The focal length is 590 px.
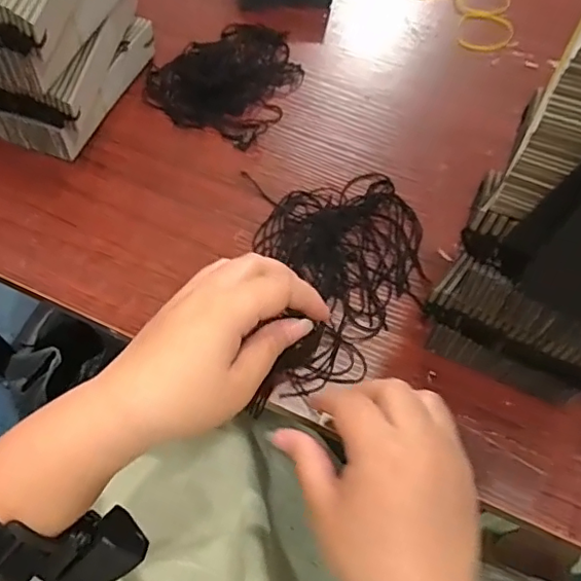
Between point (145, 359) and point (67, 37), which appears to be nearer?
point (145, 359)

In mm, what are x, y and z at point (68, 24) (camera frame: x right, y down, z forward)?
(-141, -167, 373)

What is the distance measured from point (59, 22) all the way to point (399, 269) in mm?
268

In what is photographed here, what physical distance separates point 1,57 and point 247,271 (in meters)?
0.214

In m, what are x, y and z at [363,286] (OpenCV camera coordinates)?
(0.048, -0.002, 0.408)

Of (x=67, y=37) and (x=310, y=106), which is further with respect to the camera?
(x=310, y=106)

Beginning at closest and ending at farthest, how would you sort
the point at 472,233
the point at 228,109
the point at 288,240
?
the point at 472,233 → the point at 288,240 → the point at 228,109

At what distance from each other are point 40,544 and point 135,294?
178 mm

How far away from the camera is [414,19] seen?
548mm

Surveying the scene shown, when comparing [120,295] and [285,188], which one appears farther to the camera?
[285,188]

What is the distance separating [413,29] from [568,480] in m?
0.386

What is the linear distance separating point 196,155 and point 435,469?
0.298 meters

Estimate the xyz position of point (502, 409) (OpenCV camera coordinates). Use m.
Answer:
(0.129, 0.075, 0.375)

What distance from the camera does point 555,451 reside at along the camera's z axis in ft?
1.197

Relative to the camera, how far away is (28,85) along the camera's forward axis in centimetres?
38.4

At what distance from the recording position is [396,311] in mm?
403

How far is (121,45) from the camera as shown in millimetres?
456

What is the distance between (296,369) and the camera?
37.5 centimetres

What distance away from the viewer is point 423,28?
0.541 metres

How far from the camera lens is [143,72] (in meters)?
0.491

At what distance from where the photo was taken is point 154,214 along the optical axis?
0.435 metres

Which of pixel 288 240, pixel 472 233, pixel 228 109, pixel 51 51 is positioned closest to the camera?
pixel 472 233

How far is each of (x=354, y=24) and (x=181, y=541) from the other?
45.9cm
